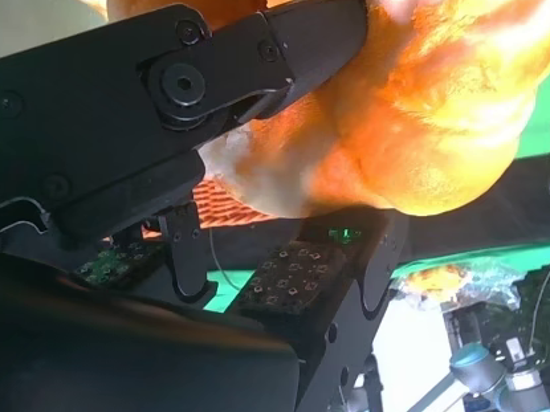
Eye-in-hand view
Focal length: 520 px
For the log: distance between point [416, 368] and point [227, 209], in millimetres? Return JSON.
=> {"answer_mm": 1565}
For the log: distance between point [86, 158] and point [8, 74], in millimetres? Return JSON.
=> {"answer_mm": 14}
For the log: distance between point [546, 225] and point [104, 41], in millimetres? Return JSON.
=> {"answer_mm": 996}
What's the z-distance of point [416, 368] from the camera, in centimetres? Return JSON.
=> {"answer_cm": 178.9}
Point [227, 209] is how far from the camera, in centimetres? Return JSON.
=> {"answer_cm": 44.0}
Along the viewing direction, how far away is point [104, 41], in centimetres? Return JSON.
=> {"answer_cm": 7.4}
